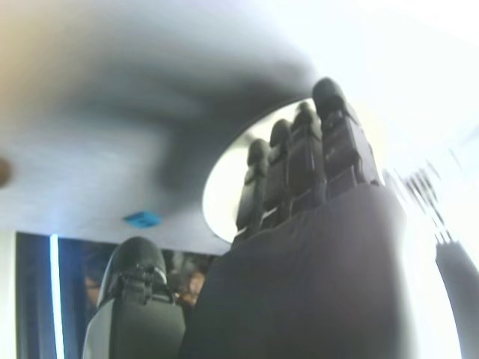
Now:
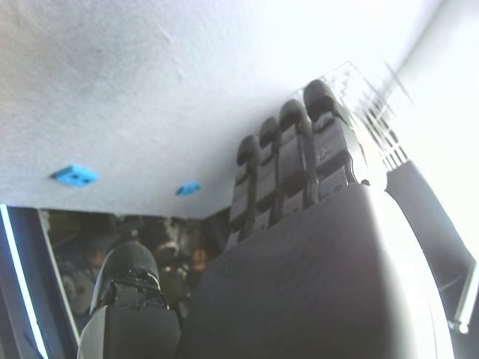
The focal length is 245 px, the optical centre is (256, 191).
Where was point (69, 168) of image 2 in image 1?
[141, 214]
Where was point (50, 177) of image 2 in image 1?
[123, 219]
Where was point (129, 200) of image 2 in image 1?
[175, 239]
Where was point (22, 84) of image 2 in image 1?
[138, 152]
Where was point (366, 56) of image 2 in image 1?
[427, 135]
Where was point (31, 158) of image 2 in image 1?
[114, 204]
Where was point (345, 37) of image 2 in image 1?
[414, 122]
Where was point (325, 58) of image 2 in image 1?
[391, 137]
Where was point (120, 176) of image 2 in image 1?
[178, 220]
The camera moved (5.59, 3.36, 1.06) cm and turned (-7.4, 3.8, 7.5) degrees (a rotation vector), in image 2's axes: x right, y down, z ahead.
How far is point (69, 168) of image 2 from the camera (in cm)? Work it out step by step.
Match in image 1: (141, 214)
Lens distortion: small
With the camera's turn undone = (141, 214) rotated by (7.4, -3.8, -7.5) degrees = (124, 199)
Parallax in x = 124 − 69 = 55 px
Pixels from centre = 124 − 256 = -132 px
Depth = (focal length × move right − pixels from centre × move ahead) ÷ parallax = (245 × 5.59 − (-132) × 1.06) ÷ 55 = (1369.55 − (-139.92)) ÷ 55 = 1509.47 ÷ 55 = 27.4 cm
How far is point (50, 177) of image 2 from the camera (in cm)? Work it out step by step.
Match in image 1: (123, 219)
Lens distortion: small
With the camera's turn undone = (123, 219) rotated by (7.4, -3.8, -7.5) degrees = (106, 206)
Parallax in x = 106 − 50 = 56 px
Pixels from centre = 106 − 256 = -150 px
Depth = (focal length × move right − pixels from centre × move ahead) ÷ parallax = (245 × 5.59 − (-150) × 1.06) ÷ 56 = (1369.55 − (-159)) ÷ 56 = 1528.55 ÷ 56 = 27.3 cm
